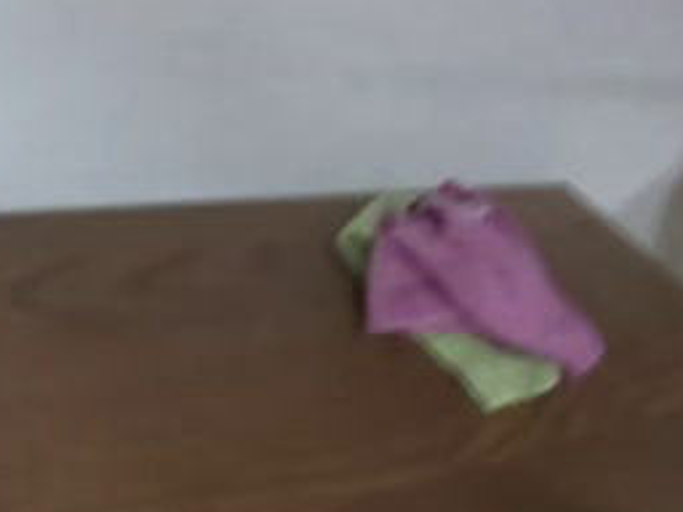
Tell me the distance between the camera and the spot at pixel (124,430).
[A] 83.6 centimeters
[B] 57.9 centimeters
B
How far away from the viewer does the spot at pixel (12,230) sit?
[A] 48.3 centimeters
[B] 70.0 centimeters
B
Depth reading at the spot at pixel (172,57)?
[A] 75.8 centimeters
[B] 11.6 centimeters
[C] 40.6 centimeters
[D] 21.7 centimeters
A
